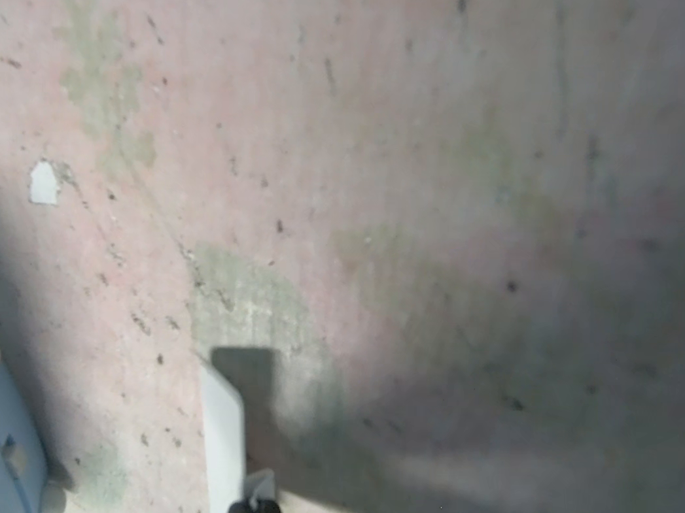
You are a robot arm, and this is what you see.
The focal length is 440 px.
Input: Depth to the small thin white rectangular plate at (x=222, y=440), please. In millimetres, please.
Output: 98 mm, roughly.
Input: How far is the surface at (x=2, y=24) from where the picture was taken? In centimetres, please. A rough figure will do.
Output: Somewhere near 8 cm.
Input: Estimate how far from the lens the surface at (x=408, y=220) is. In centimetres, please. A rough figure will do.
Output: 7 cm.
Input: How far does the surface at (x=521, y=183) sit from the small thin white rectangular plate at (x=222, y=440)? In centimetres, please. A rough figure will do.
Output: 8 cm
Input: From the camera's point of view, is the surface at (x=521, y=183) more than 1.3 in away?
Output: yes
